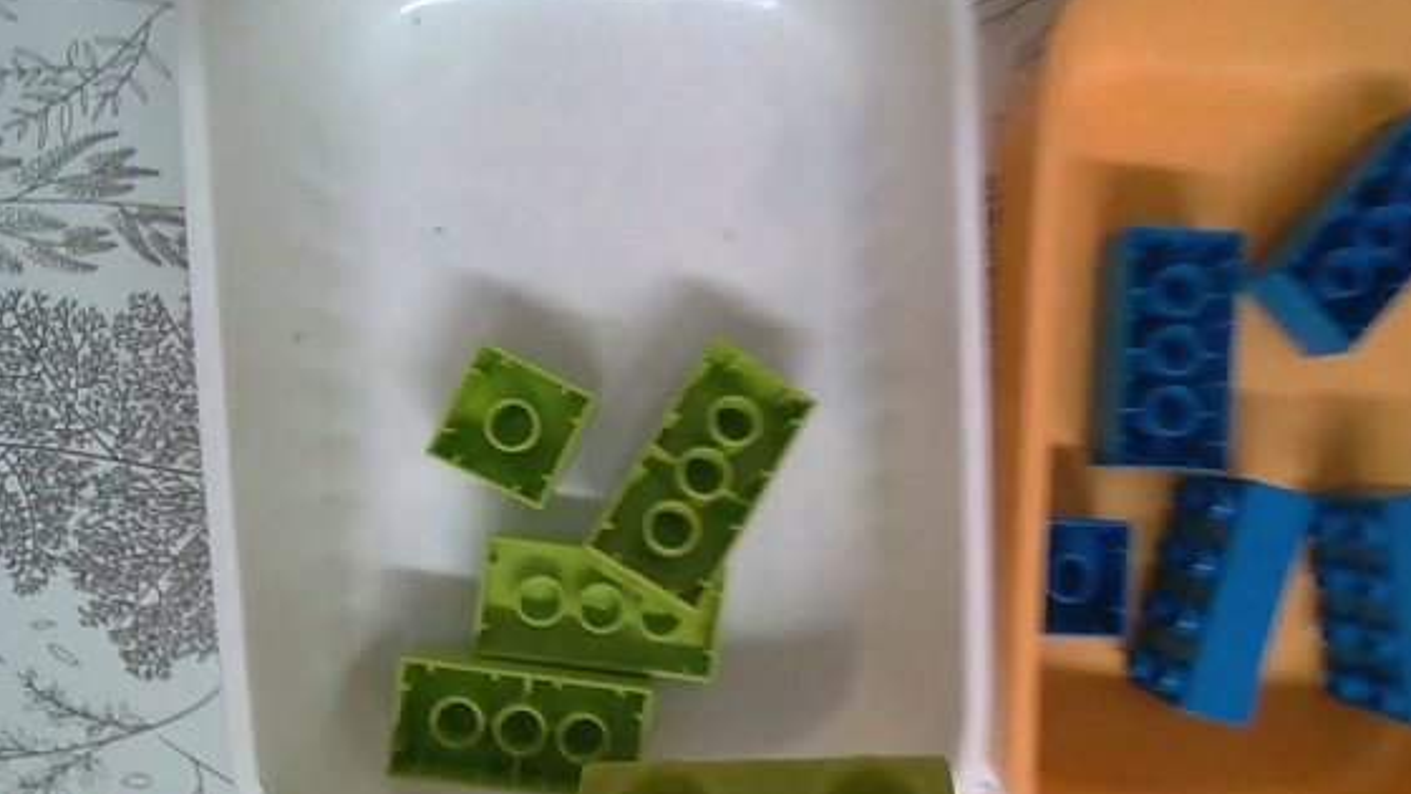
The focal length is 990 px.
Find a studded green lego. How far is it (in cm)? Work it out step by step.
Pixel: (477, 722)
Edge pixels: (395, 709), (640, 741)
Size in pixels = sqrt((640 - 395)**2 + (741 - 709)**2) = 247 px
Actual size ~ 6.3 cm
Depth = focal length * actual size / size in pixels = 990 * 6.3 / 247 = 25.3 cm
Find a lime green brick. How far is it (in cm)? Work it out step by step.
Pixel: (555, 608)
Edge pixels: (479, 594), (716, 624)
Size in pixels = sqrt((716 - 479)**2 + (624 - 594)**2) = 239 px
Actual size ~ 6.3 cm
Depth = focal length * actual size / size in pixels = 990 * 6.3 / 239 = 26.1 cm
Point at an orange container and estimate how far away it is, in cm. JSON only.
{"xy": [1238, 41], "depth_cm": 25.9}
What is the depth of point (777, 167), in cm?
26.9
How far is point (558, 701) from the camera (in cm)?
25.3
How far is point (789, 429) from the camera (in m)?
0.252
